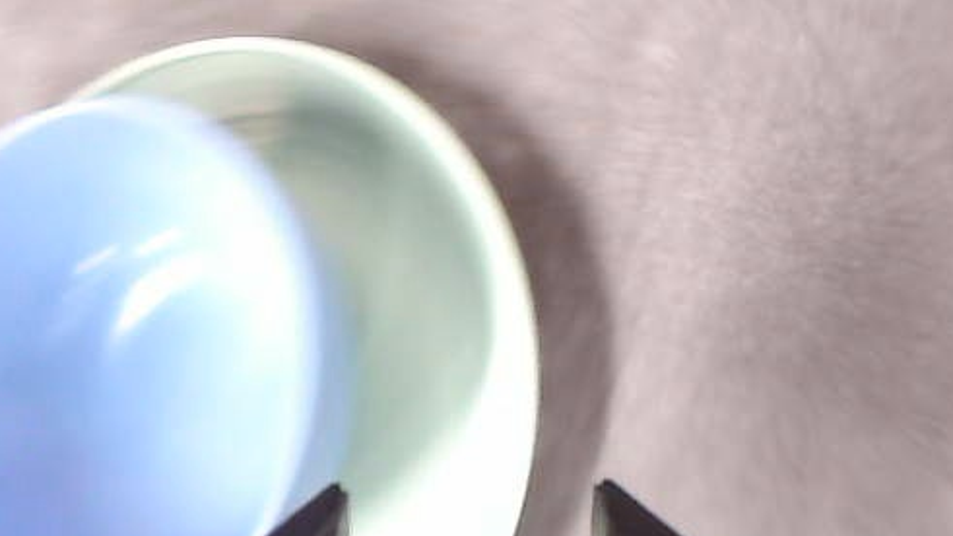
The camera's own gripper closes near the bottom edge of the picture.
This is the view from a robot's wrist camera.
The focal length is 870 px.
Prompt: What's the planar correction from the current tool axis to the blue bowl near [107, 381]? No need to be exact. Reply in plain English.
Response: Move 103 millimeters left and 40 millimeters down.

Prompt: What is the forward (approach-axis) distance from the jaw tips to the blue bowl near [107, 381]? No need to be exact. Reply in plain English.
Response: About 122 millimeters.

